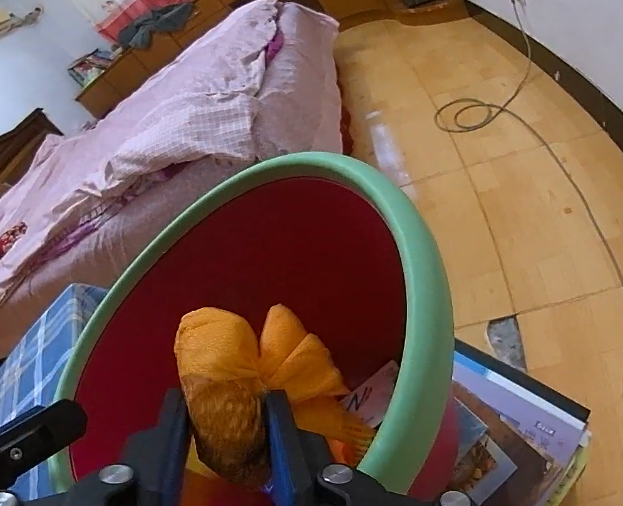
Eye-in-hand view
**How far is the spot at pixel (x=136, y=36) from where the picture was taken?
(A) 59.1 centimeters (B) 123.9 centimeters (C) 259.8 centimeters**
(C) 259.8 centimeters

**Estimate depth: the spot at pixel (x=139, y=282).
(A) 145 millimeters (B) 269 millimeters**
(B) 269 millimeters

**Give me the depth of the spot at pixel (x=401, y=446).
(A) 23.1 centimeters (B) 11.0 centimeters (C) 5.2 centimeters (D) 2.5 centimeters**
(B) 11.0 centimeters

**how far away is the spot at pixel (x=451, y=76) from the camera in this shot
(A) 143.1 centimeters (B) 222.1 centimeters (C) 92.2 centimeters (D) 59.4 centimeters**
(A) 143.1 centimeters

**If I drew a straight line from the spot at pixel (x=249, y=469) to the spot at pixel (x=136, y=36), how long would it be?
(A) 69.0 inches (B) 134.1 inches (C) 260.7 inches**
(B) 134.1 inches

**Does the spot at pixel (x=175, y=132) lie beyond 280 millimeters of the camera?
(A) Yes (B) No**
(A) Yes

